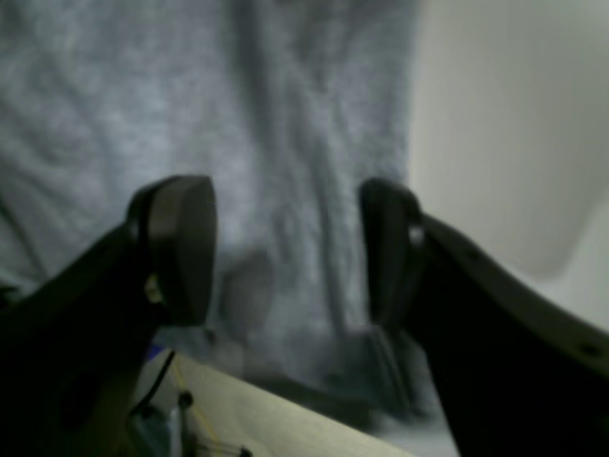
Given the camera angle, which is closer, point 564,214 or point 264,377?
point 564,214

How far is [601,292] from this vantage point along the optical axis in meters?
0.109

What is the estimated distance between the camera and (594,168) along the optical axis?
99mm

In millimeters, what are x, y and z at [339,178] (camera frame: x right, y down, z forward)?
(11, -16, 115)

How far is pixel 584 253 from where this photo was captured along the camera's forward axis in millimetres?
107

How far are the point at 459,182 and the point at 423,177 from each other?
1.1cm

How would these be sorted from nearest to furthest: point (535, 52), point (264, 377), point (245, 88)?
point (535, 52) < point (245, 88) < point (264, 377)

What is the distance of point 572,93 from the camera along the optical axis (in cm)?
9.5

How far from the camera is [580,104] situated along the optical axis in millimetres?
95

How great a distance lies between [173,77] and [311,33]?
6.3 centimetres

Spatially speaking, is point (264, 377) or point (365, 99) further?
point (264, 377)

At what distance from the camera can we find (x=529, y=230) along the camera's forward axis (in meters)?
0.111

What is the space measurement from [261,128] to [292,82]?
21 mm

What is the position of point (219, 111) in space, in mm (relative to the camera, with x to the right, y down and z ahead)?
(-34, -47, 137)

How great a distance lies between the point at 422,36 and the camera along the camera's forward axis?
10.3cm

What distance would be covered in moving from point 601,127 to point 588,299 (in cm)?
5.3

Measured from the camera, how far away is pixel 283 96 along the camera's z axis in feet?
0.400
